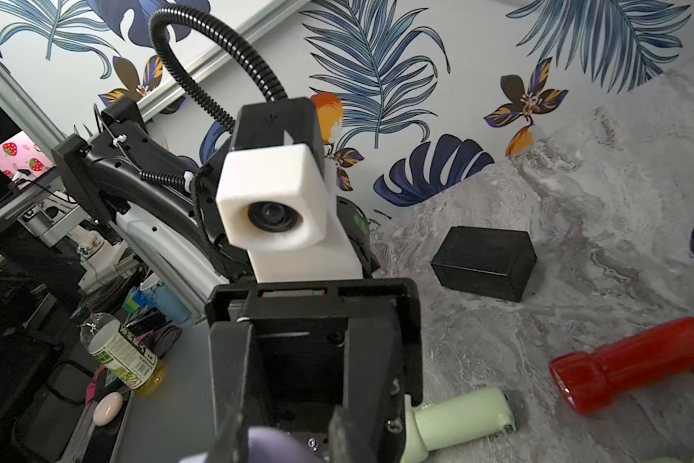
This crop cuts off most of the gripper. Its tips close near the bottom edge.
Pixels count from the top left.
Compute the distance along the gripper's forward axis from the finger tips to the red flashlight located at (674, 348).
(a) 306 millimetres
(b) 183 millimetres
b

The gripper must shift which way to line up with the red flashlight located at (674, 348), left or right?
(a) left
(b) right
b

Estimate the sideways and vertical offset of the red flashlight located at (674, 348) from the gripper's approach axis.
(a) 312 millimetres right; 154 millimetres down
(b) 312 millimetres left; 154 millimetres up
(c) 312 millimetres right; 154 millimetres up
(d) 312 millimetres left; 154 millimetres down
a

